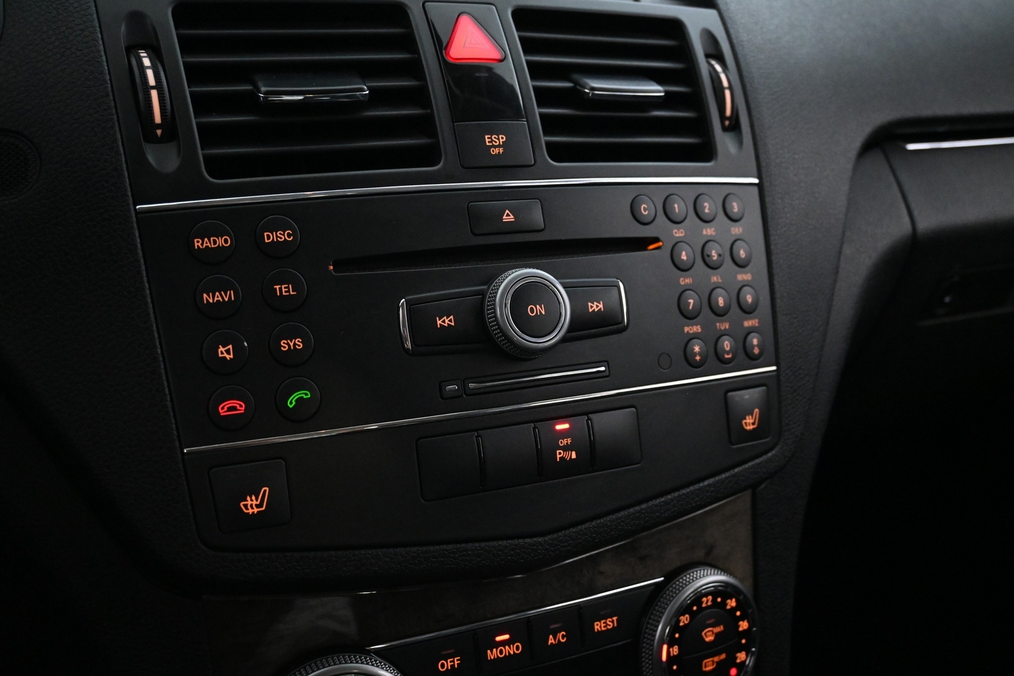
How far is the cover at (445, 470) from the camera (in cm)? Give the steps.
Endpoints: (418, 470), (479, 461)
Physical size ≈ 2.1 cm
Size in pixels = √((479 − 418)² + (470 − 461)²) = 62 px
Focal length ≈ 1040 px
Distance = focal length × physical size / size in pixels = 1040 × 2.1 / 62 = 35.2 cm
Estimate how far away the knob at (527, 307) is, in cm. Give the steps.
Endpoints: (527, 268), (527, 358)
Physical size ≈ 3.1 cm
Size in pixels = 358 − 268 = 90 px
Distance = focal length × physical size / size in pixels = 1040 × 3.1 / 90 = 35.8 cm
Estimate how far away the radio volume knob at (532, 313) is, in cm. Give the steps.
Endpoints: (526, 268), (526, 358)
Physical size ≈ 3.1 cm
Size in pixels = 358 − 268 = 90 px
Distance = focal length × physical size / size in pixels = 1040 × 3.1 / 90 = 35.8 cm
